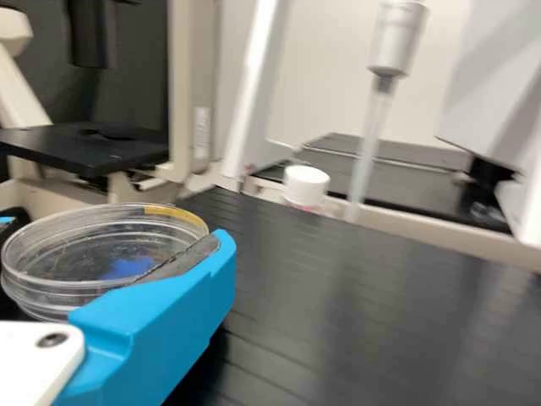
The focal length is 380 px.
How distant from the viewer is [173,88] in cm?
36.2

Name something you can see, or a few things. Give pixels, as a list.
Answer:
- dish (94,246)
